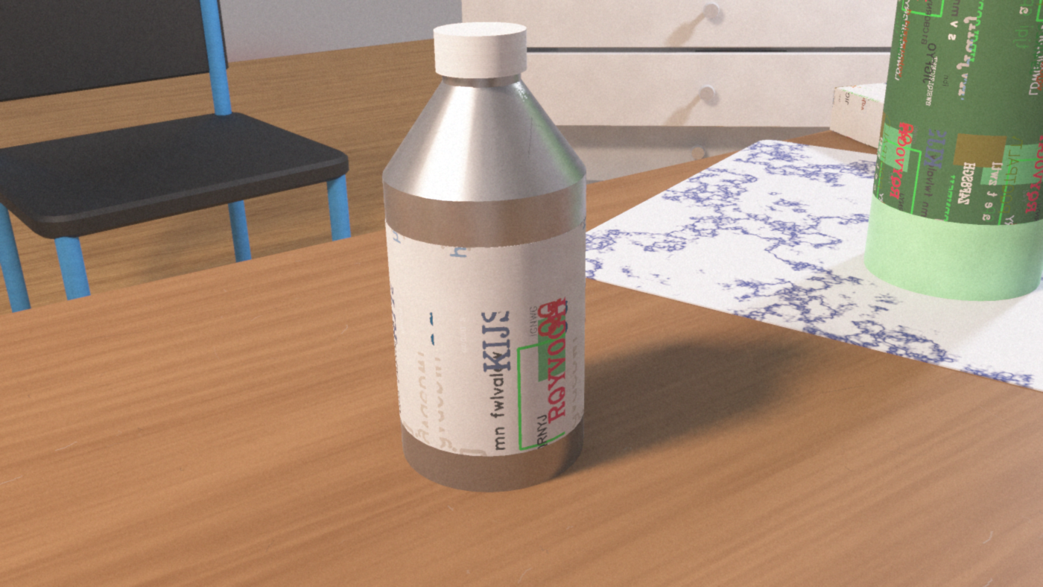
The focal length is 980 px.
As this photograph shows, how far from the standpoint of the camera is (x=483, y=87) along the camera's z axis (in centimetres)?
31.2

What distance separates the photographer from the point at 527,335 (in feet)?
1.068

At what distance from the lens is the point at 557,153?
319 millimetres

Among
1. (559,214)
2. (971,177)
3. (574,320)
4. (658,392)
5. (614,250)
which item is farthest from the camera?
(614,250)

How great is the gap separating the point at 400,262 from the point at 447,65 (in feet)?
0.218

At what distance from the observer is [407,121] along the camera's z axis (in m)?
3.585

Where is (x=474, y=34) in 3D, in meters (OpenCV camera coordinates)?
(-0.015, -0.081, 0.306)

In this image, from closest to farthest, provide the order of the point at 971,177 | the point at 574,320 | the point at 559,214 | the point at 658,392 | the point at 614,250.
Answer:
the point at 559,214 < the point at 574,320 < the point at 658,392 < the point at 971,177 < the point at 614,250

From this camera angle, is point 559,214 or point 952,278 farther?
point 952,278

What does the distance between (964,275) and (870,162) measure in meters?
0.253

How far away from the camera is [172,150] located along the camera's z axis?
1476mm

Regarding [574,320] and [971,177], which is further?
[971,177]

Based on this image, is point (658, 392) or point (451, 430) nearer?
point (451, 430)

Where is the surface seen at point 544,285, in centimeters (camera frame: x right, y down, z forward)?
(0.7, -0.3, 32.2)

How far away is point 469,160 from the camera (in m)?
0.307

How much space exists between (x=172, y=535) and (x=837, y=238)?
40.5 centimetres

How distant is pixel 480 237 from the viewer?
1.013 ft

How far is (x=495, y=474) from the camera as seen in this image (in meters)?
0.344

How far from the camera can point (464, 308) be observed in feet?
1.047

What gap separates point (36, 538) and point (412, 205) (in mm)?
168

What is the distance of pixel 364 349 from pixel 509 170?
0.566ft

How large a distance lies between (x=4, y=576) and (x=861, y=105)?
66.5cm

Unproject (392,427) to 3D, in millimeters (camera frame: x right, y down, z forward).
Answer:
(-51, 53, 388)
